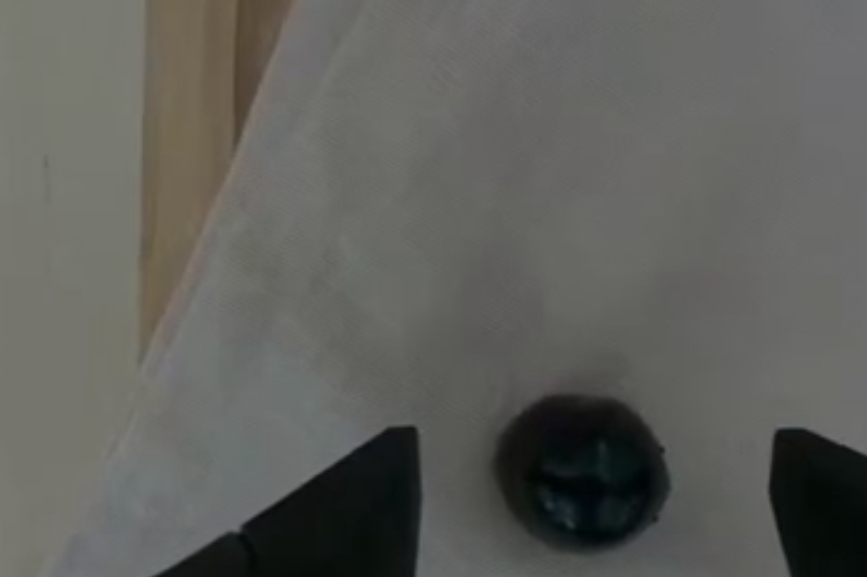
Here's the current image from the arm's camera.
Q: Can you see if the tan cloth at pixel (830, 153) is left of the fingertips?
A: No
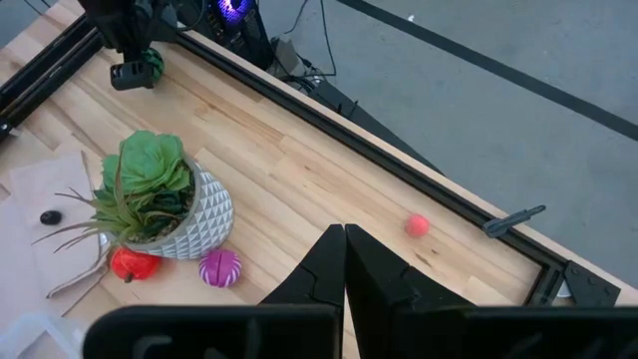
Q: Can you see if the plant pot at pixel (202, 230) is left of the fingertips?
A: Yes
